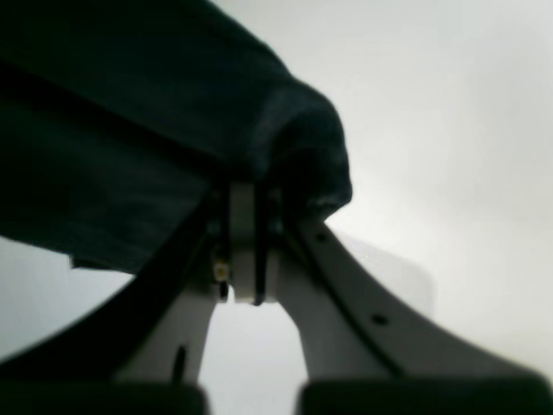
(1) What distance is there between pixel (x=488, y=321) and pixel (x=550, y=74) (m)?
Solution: Around 0.569m, point to point.
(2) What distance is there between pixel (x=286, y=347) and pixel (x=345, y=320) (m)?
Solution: Around 0.585m, point to point.
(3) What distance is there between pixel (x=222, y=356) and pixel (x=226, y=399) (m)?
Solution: Around 0.067m, point to point.
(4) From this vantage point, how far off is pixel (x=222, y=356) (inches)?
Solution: About 22.0in.
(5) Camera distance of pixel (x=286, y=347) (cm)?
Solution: Looks like 59.3cm.
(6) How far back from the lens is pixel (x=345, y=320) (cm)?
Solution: The depth is 5.9cm.
